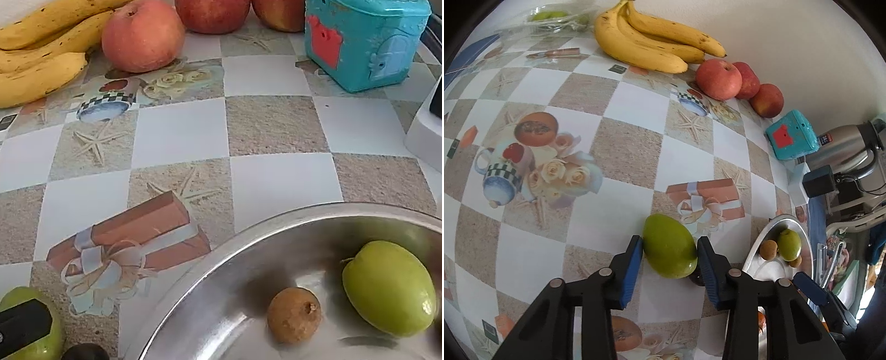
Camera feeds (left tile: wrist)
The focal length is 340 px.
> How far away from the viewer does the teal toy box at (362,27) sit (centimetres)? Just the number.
20.6
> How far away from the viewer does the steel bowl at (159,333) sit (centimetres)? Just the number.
13.3
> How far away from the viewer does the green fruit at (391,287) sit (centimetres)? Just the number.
13.1
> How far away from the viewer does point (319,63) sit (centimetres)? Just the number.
27.4
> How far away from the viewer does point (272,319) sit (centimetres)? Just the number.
14.6
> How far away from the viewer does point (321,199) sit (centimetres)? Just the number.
19.7
